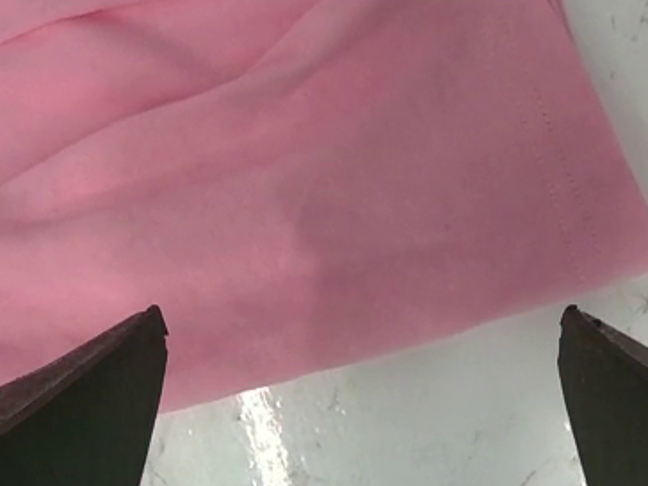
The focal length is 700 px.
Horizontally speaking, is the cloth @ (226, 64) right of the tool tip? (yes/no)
no

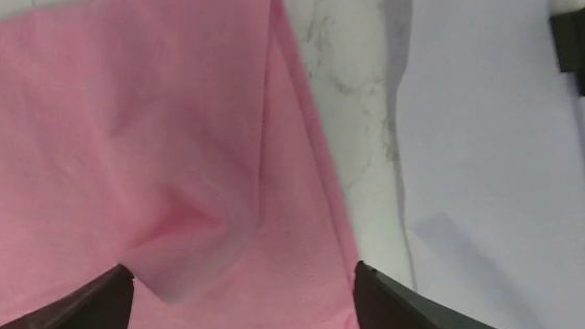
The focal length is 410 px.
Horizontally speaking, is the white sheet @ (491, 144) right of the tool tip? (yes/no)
yes

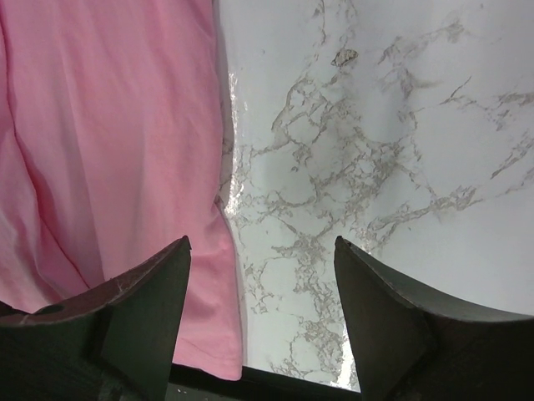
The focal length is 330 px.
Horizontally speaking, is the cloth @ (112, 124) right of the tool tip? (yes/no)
no

